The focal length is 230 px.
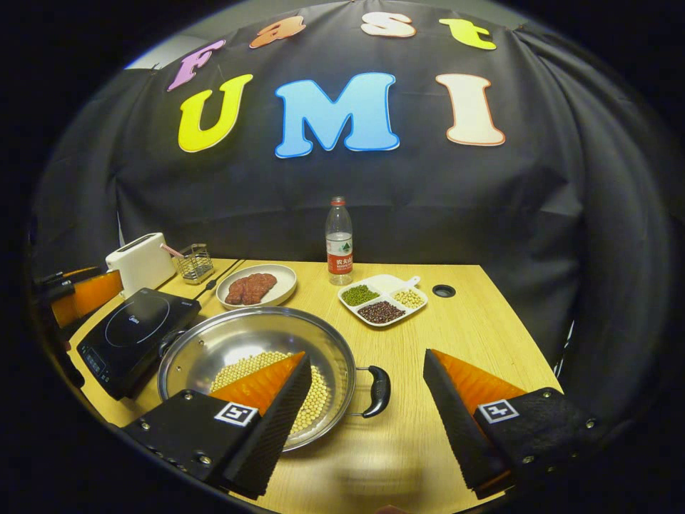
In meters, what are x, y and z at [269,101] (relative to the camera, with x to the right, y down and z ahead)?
(-0.233, -0.526, 0.504)

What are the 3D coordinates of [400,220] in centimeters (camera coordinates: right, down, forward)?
(15.1, -10.8, 57.9)

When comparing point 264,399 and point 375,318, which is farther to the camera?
point 375,318

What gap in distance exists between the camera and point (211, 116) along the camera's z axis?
1.715ft

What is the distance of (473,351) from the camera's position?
28.9 cm

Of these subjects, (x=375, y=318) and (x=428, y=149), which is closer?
(x=375, y=318)

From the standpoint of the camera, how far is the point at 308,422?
193mm

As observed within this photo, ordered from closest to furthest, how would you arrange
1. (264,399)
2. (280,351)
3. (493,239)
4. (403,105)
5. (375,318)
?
(264,399) → (280,351) → (375,318) → (403,105) → (493,239)

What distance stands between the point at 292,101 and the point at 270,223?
42.3 centimetres

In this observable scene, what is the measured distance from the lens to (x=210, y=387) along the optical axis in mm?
239

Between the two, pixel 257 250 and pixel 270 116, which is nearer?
pixel 270 116

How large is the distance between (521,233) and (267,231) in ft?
2.420

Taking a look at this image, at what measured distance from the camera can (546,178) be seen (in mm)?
378

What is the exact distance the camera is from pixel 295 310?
33.5 cm

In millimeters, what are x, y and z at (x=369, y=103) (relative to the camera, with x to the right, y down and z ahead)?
(58, -458, 472)

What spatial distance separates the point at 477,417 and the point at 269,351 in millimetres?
322

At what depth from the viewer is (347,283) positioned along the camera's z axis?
546 mm

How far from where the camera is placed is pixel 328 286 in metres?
0.544

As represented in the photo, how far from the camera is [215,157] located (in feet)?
1.937

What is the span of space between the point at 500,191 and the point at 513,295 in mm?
346

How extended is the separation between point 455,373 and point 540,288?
63.1cm

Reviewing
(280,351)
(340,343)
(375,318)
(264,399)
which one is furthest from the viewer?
(375,318)

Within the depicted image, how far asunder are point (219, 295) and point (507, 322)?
0.611 metres
